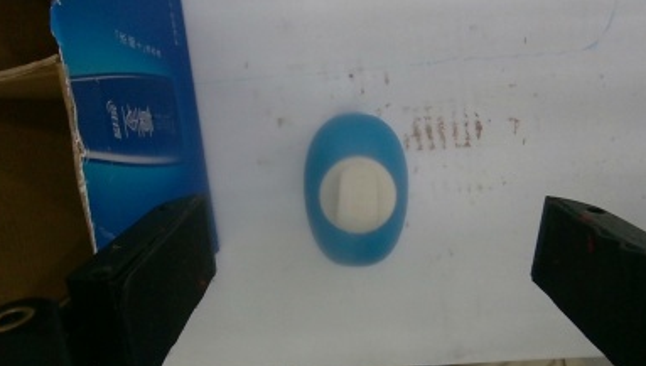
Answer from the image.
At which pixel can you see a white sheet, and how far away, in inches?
x=486, y=85, 12.9 in
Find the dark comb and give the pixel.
I can't tell, because I don't see any dark comb.
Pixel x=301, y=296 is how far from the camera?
14.5 in
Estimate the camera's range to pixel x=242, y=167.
13.7 in
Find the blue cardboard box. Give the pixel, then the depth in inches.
x=132, y=125, 9.2 in
